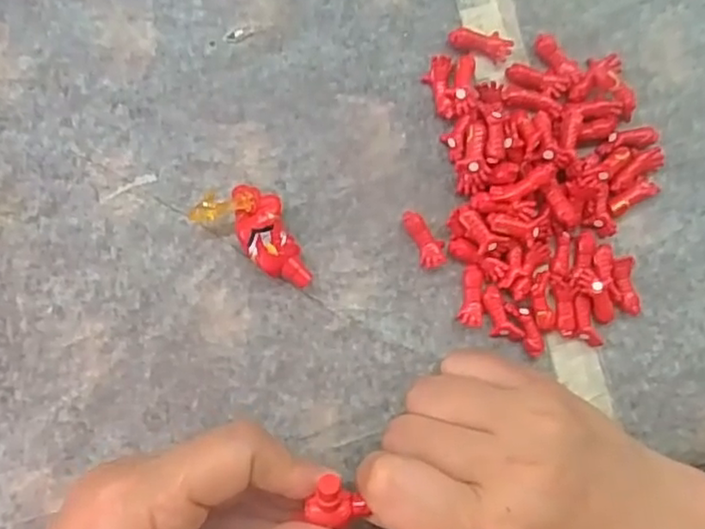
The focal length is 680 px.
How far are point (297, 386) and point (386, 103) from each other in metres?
0.112

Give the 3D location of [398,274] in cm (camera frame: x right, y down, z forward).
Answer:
(1.7, 0.4, 25.8)

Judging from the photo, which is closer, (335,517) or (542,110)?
(335,517)

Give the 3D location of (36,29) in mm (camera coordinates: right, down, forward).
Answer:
(-114, -85, 246)

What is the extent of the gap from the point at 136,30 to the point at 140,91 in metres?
0.022

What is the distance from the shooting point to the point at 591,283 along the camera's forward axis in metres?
0.252

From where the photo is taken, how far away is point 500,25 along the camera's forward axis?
0.257 m

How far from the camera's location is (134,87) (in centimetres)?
24.9

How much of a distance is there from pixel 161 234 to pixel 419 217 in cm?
9.6

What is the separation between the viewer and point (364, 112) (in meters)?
0.255

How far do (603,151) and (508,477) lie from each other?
0.126 m

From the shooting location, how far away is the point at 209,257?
25.3 cm

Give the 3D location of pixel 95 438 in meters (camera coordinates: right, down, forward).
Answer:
(-0.095, 0.064, 0.252)

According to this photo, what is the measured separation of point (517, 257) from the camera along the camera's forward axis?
0.254 meters

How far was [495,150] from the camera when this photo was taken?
245mm

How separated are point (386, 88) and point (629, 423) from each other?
0.524ft

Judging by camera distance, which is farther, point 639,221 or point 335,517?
point 639,221

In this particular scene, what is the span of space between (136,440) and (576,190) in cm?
18.7

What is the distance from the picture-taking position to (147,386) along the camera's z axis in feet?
0.830

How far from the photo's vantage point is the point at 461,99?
0.248m
